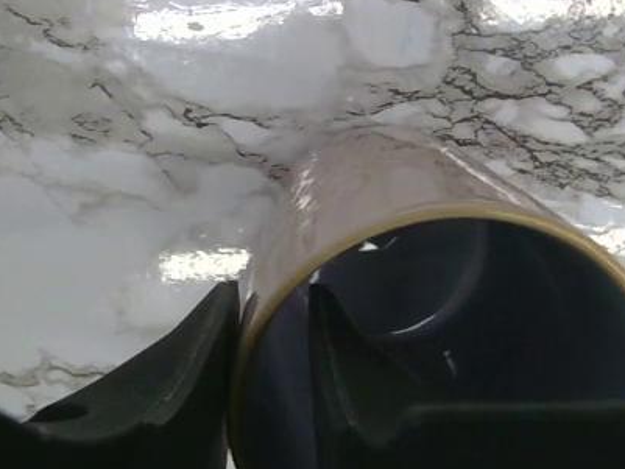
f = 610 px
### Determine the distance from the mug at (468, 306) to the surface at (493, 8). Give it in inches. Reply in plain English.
Measured point to point, the mug at (468, 306) and the surface at (493, 8) are 4.0 in apart.

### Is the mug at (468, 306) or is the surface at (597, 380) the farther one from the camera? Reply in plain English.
Between the mug at (468, 306) and the surface at (597, 380), the one lying at greater depth is the mug at (468, 306).

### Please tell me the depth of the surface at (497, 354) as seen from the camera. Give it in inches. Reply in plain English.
The surface at (497, 354) has a depth from the camera of 7.3 in.

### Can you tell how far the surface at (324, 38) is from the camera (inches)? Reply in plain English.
Looking through the camera, the surface at (324, 38) is about 8.2 in away.

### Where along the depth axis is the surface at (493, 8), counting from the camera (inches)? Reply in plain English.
The range from the camera to the surface at (493, 8) is 8.1 in.

